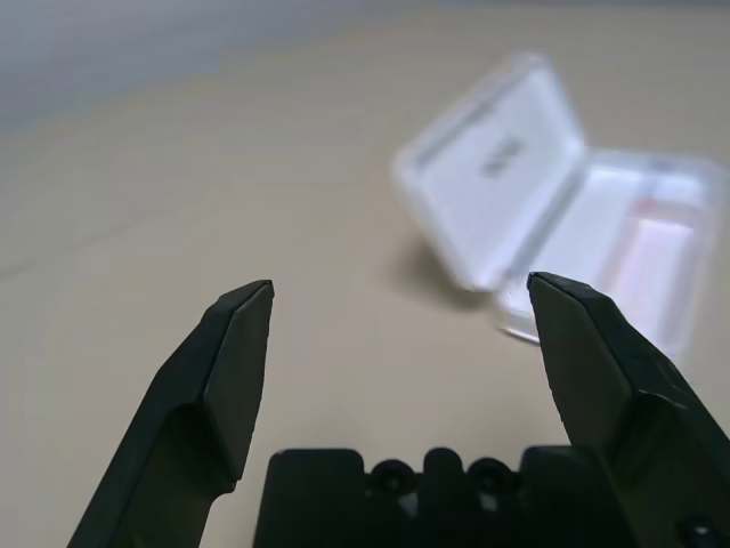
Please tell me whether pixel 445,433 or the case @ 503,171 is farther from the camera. The case @ 503,171
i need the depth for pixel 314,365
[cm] ~24.8 cm
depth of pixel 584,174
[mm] ~339 mm
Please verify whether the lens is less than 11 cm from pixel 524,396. No
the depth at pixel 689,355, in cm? ~21.2 cm
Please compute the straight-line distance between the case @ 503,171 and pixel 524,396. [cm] ~13.8 cm
